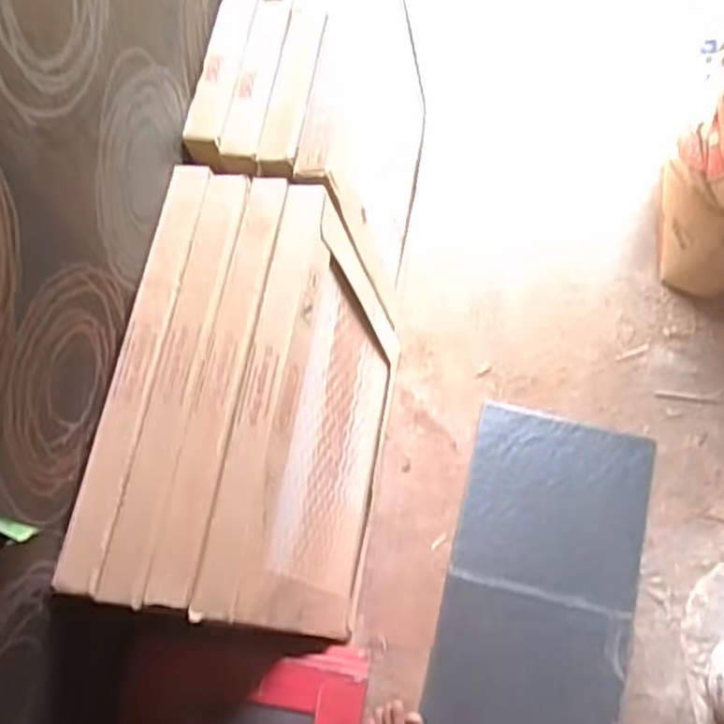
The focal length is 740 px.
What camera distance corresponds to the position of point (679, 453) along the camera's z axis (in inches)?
49.61

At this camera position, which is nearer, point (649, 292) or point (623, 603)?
point (623, 603)

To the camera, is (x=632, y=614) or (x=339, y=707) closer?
(x=339, y=707)

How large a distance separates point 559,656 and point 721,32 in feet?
4.070

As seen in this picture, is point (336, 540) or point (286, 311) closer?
point (286, 311)

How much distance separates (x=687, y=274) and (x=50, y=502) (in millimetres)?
1094

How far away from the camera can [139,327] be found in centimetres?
83.4

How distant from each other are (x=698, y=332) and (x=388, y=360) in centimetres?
56.6

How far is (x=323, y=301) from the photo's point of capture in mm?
931

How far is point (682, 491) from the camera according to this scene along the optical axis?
1242 mm

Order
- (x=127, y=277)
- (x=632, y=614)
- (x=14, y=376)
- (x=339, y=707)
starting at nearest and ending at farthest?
1. (x=14, y=376)
2. (x=127, y=277)
3. (x=339, y=707)
4. (x=632, y=614)

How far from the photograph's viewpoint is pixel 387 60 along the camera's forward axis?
4.401ft

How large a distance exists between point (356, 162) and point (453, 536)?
0.677 metres

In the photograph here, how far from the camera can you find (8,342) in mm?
615

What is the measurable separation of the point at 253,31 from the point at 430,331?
2.013 feet

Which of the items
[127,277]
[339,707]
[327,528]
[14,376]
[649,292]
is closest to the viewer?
[14,376]

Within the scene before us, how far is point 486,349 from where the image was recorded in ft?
4.472

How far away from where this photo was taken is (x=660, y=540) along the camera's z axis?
122.3cm

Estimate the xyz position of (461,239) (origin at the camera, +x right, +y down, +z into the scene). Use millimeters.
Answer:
(191, -234, 1425)

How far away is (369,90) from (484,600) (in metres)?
0.903

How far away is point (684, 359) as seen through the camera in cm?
132.7

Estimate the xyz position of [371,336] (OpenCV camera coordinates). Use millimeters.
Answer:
(15, -40, 1144)

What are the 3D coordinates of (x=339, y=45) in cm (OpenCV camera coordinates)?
(-4.0, -54.8, 128.9)
